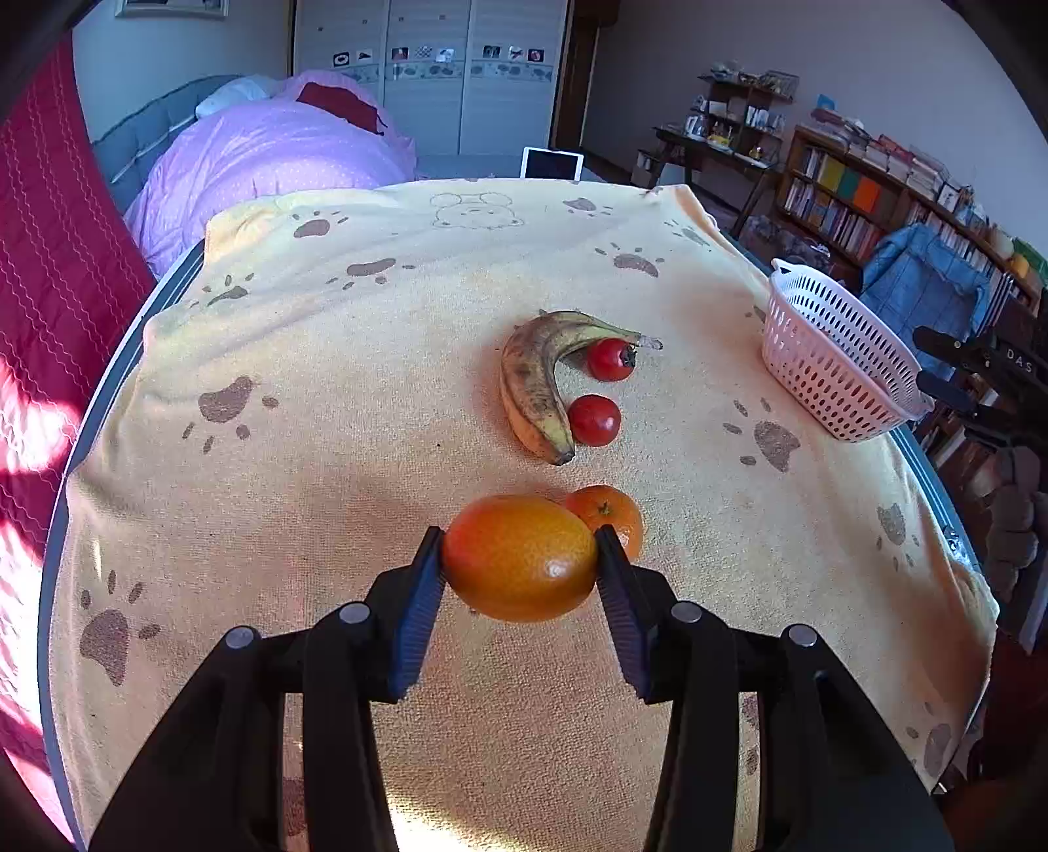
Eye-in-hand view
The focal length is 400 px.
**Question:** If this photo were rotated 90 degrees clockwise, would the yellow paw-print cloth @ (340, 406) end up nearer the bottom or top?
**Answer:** top

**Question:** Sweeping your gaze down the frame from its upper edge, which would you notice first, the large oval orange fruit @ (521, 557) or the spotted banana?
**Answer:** the spotted banana

